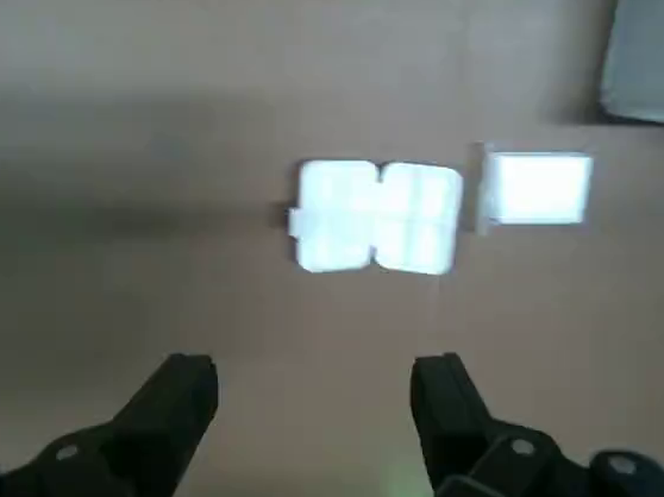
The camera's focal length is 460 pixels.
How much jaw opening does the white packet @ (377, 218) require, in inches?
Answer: 4.3 in
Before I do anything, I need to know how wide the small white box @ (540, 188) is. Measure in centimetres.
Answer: 7.1 cm
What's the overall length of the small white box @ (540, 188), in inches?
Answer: 3.9 in
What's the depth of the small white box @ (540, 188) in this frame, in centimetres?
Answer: 45.2 cm
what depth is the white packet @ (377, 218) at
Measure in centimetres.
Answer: 45.9 cm
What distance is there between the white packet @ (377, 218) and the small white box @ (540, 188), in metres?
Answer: 0.163 m
